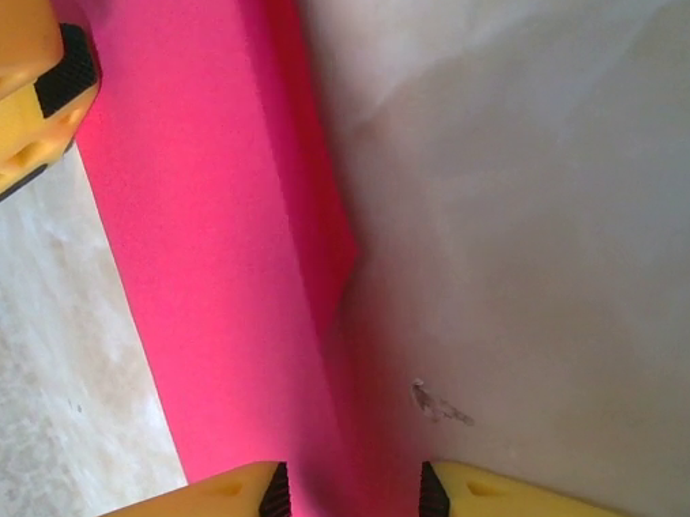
Q: The spot at x=603, y=459 or the paper near x=204, y=225: which one is nearer the camera? Tell me briefly.
A: It looks like the spot at x=603, y=459 is nearer.
Q: How far back from the lens is the spot at x=359, y=117? Tell me briefly.
A: About 3.2 inches.
Q: Which is nearer to us in this shot, the spot at x=528, y=453 or the spot at x=115, y=438? Tell me briefly.
A: It's the spot at x=528, y=453.
Q: Find the distance between the spot at x=172, y=344 and the camera. Tell me briefly.
A: The camera is 5.5 inches from the spot at x=172, y=344.
Q: What depth does the camera see the spot at x=336, y=320 at? Tell me briefly.
A: Roughly 3.8 inches.
